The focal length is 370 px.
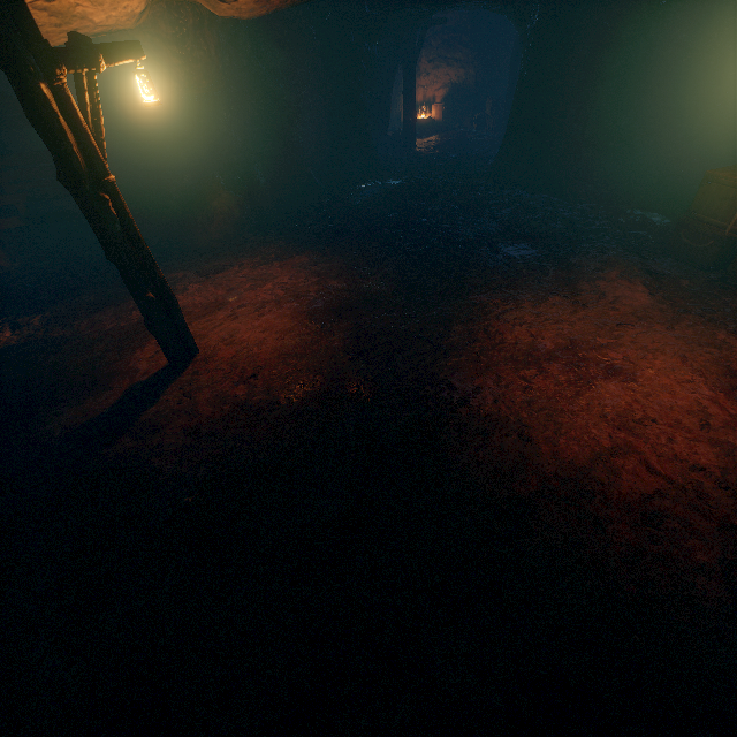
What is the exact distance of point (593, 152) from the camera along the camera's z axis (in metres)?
10.7

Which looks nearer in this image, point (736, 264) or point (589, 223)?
point (736, 264)

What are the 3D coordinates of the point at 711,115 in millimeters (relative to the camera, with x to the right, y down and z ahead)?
(8571, -6323, 9219)

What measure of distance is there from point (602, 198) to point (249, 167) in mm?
10423

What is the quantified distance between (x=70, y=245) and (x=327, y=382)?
9529mm

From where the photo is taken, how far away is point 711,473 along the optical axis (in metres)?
4.34

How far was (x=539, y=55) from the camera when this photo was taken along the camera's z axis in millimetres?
9820

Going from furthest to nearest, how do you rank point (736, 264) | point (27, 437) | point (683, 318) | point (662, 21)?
point (662, 21)
point (736, 264)
point (683, 318)
point (27, 437)

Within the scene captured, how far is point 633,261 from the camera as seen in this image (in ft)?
25.6

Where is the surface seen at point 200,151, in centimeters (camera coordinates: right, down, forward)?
(-478, -619, 1051)

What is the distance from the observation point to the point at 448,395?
215 inches

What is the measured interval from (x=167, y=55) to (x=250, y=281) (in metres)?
5.19

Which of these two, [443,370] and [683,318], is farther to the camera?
[683,318]

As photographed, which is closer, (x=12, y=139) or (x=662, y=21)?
(x=662, y=21)

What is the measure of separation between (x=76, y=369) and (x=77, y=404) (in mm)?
1000

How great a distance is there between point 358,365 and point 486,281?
359 centimetres

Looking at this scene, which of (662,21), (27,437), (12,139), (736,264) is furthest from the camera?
(12,139)

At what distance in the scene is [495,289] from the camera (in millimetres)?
7559

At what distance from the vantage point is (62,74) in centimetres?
406

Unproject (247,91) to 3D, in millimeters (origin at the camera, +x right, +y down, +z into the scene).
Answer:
(-3351, -7639, 10164)

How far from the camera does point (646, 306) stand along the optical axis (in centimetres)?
679

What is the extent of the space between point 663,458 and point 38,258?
46.3ft

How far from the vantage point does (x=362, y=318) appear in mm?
7082
